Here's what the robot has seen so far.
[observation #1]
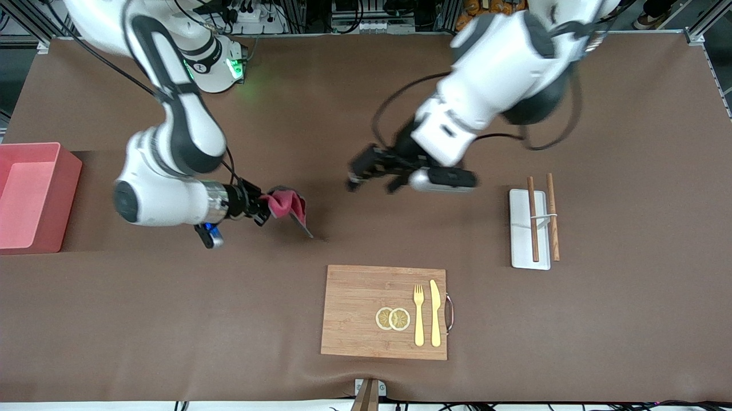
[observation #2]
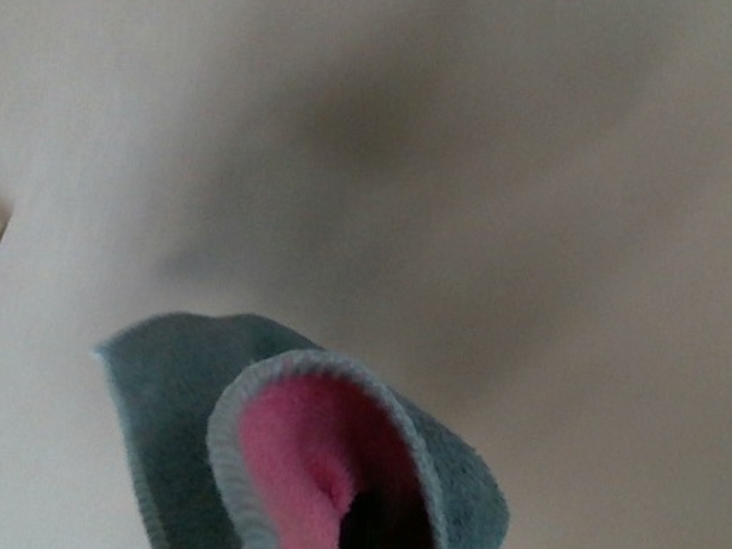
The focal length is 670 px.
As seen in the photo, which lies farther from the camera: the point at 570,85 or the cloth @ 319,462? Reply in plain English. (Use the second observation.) Of the point at 570,85 and the cloth @ 319,462, the more distant from the viewpoint is the point at 570,85.
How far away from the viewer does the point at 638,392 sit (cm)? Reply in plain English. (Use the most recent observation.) The camera is separated from the point at 638,392 by 36.1 cm.
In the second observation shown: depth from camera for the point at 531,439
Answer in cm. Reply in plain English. Measured from the camera, the point at 531,439 is 38.5 cm away.
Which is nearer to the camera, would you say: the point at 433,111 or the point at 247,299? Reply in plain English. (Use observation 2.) Depth-wise, of the point at 433,111 and the point at 247,299, the nearer is the point at 433,111.
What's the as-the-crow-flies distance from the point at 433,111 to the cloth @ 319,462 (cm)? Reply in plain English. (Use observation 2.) Between the point at 433,111 and the cloth @ 319,462, the distance is 15.0 cm.
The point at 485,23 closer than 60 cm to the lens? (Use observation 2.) Yes.
